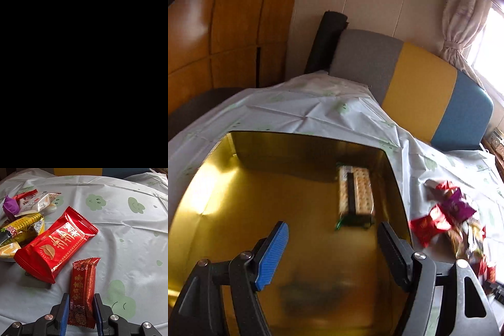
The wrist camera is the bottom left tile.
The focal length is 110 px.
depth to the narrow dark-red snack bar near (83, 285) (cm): 11.0
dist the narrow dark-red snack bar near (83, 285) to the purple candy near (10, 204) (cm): 17.8
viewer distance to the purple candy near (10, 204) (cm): 14.7
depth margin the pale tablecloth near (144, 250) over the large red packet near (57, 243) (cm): 2.5
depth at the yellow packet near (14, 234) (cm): 12.2
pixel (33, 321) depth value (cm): 10.2
